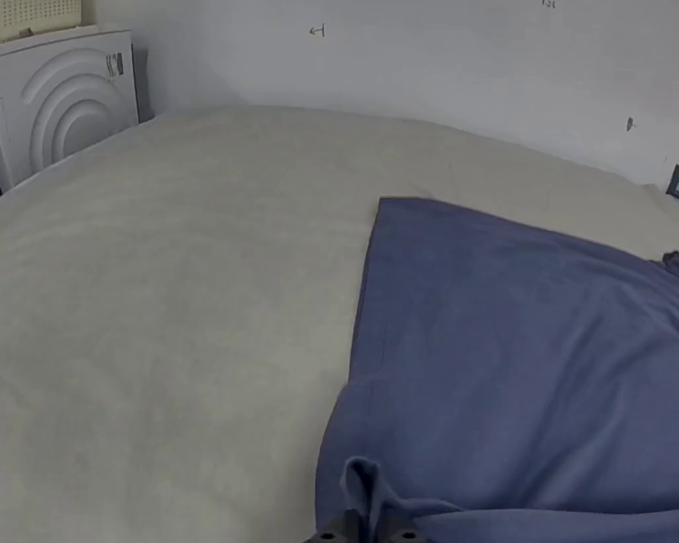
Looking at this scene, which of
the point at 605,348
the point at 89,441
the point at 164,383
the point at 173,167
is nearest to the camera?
the point at 89,441

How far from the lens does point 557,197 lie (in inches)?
23.35

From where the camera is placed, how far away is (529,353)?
9.87 inches

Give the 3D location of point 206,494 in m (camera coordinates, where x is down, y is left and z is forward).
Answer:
(0.116, 0.074, 0.169)

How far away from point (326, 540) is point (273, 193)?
1.470 feet

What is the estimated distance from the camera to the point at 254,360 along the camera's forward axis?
0.25m

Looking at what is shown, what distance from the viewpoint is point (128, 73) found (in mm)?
1046

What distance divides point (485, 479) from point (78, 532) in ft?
0.76

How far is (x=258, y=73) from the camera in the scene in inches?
45.00

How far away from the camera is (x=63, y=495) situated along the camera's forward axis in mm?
155

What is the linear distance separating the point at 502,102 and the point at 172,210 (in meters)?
0.99

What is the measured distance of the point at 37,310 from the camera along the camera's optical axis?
288 millimetres

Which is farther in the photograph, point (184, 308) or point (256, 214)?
point (256, 214)

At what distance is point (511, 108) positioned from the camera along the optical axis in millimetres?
1014

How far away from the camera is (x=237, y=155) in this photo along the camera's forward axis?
619 mm

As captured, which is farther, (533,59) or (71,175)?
(533,59)

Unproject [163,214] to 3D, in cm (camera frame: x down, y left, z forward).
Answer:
(-7.6, 21.3, 43.4)

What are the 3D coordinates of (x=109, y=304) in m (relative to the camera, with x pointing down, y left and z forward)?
(0.020, 0.203, 0.296)

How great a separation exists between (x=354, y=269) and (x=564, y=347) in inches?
7.62

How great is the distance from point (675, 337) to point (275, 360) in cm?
37.5

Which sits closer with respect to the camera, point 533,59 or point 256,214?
point 256,214

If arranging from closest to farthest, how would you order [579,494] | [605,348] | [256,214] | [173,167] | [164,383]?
1. [579,494]
2. [164,383]
3. [605,348]
4. [256,214]
5. [173,167]

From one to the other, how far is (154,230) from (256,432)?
0.29m
